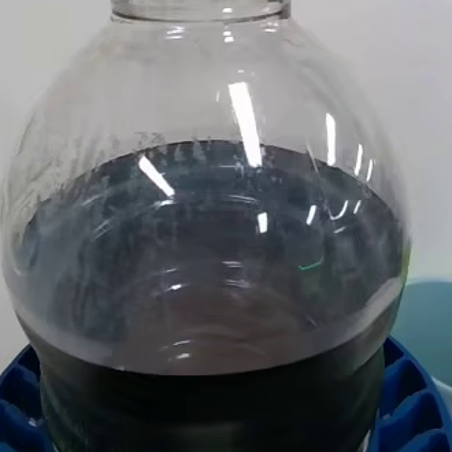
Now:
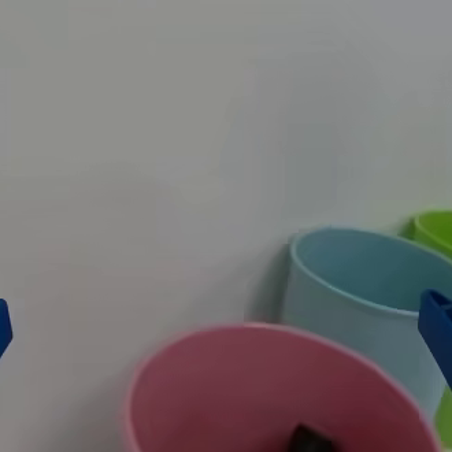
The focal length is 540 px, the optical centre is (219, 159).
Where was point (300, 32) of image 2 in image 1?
[371, 55]
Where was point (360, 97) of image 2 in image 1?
[448, 125]
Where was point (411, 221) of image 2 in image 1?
out of view
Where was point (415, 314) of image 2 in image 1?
out of view
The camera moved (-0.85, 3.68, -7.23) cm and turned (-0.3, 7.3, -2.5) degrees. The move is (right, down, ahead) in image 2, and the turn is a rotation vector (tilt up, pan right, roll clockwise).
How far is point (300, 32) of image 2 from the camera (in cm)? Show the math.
Match in image 1: (371, 55)
Lens distortion: small
Without the rotation = (371, 55) rotated by (0.3, -7.3, 2.5) degrees = (303, 60)
Parallax in y = 60 - 32 = 28 px
Pixels from centre = 60 - 159 = -99 px
Depth = (focal length × move down - pixels from centre × move ahead) / parallax = (540 × 3.68 - (-99) × (-7.23)) / 28 = (1987.2 - 715.77) / 28 = 1271.43 / 28 = 45.4 cm
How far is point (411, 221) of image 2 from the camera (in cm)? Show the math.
Match in image 1: out of view, so can't triangulate
Depth by eye ≈ 63.7 cm
